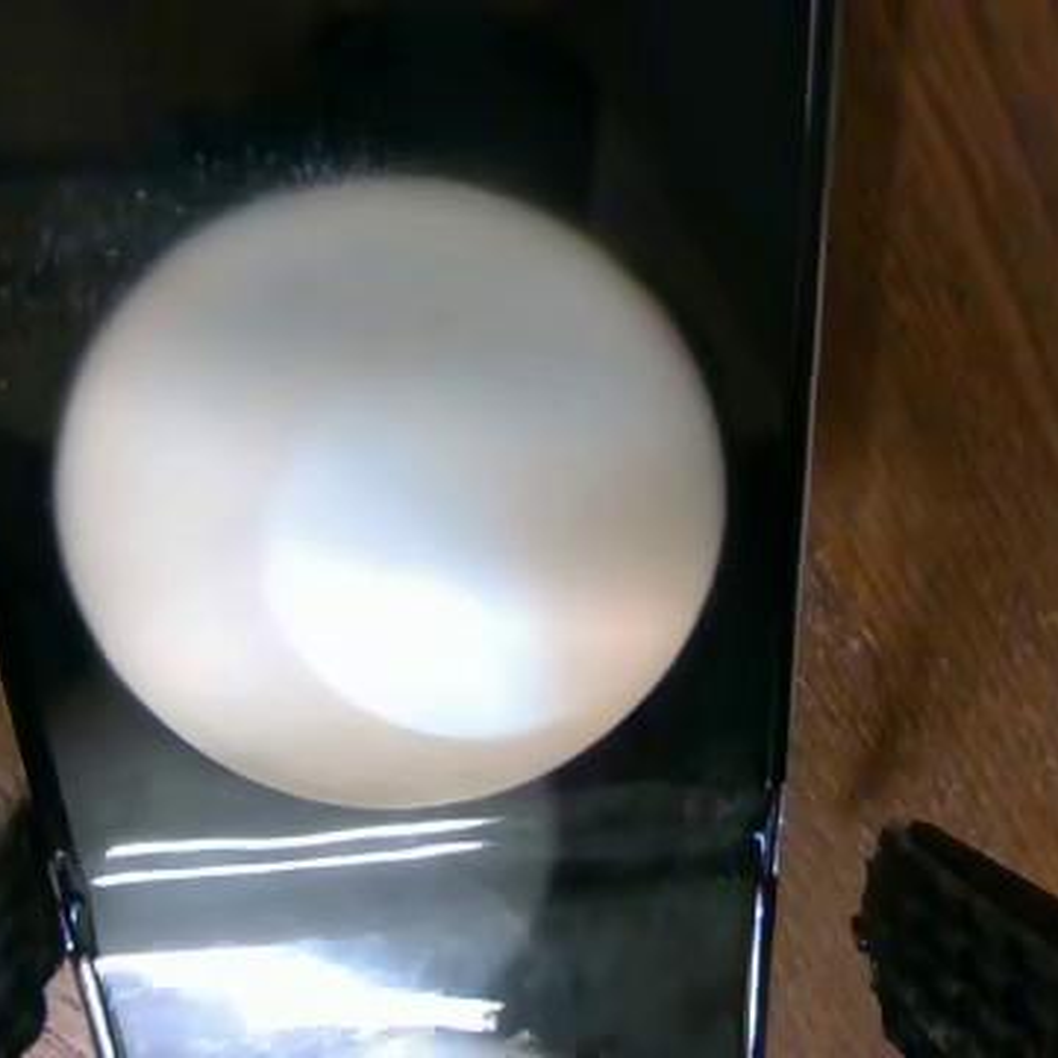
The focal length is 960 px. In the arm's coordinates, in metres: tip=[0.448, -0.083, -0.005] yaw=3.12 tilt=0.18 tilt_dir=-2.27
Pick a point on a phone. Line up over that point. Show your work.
Phone: at (454, 956)
Going straight down, the gripper lands at: (474, 863)
Offset right in the picture ≈ -0.002 m
Offset up in the picture ≈ -0.012 m
Picture right, in the arm's axes = (cos(yaw), sin(yaw)) = (cos(3.12), sin(3.12)) = (-1.000, 0.022)
Picture up, in the arm's axes = (-sin(yaw), cos(yaw)) = (-0.022, -1.000)
Move = offset right · picture right + offset up · picture up = -0.002 · (-1.000, 0.022) + (-0.012) · (-0.022, -1.000) = (0.002, 0.012) m
New position = tip + move = (0.448, -0.083) + (0.002, 0.012) = (0.450, -0.071) m
Distance to move = √(0.002² + 0.012²) = 0.012 m
Lined up before moving (within 0.02 m)? 0.012 < 0.02, so yes
